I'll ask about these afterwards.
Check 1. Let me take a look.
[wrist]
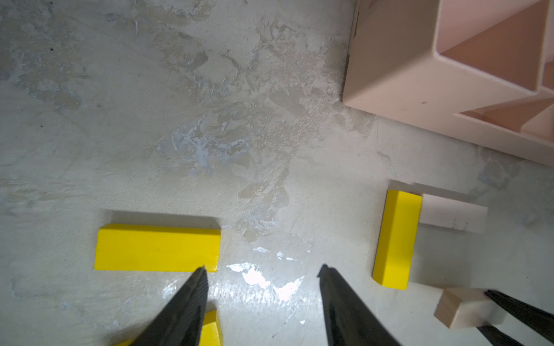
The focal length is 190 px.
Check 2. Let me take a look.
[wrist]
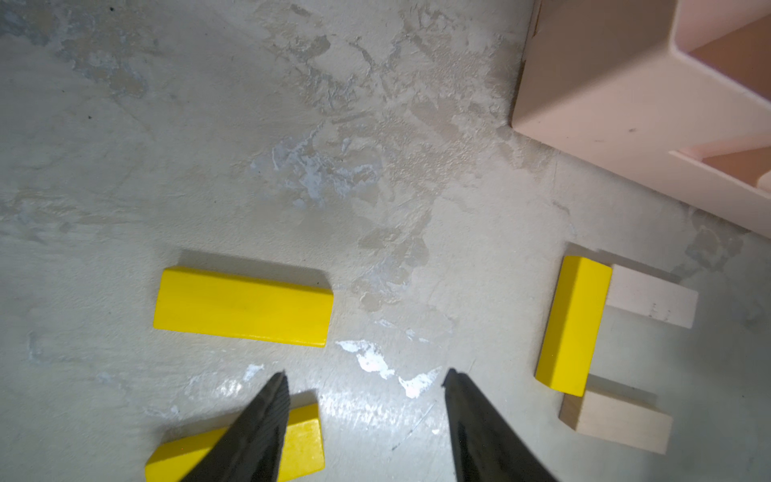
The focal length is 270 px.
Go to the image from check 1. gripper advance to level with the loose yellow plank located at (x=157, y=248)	4.8 cm
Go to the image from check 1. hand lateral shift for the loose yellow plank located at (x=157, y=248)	left: 8.9 cm
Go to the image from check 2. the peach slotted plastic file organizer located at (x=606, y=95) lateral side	right
